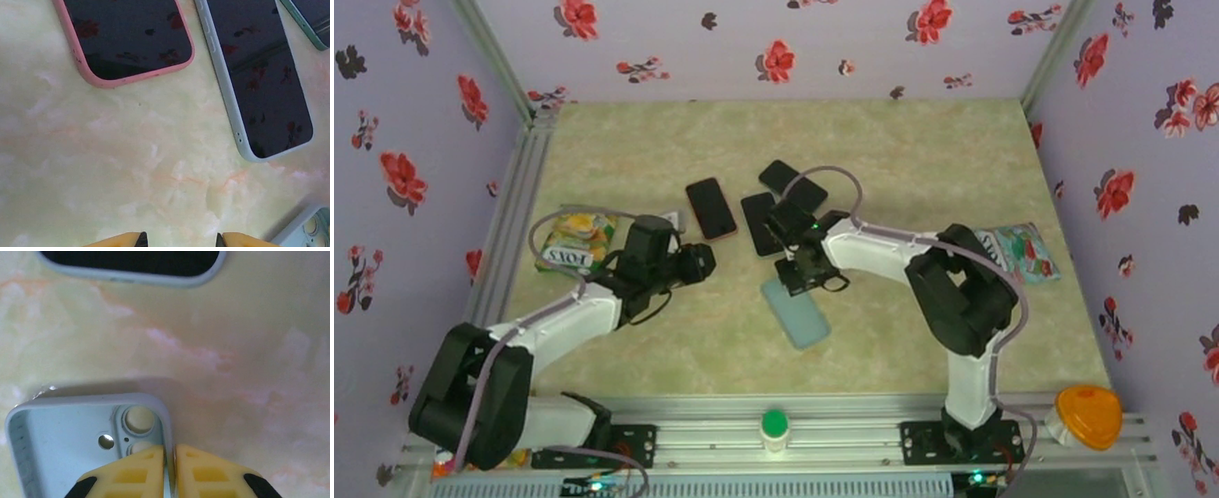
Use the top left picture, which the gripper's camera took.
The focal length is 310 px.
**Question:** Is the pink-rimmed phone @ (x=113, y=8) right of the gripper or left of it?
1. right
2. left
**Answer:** 2

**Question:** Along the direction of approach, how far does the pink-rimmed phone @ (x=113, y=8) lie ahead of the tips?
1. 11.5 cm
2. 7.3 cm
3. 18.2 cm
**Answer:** 1

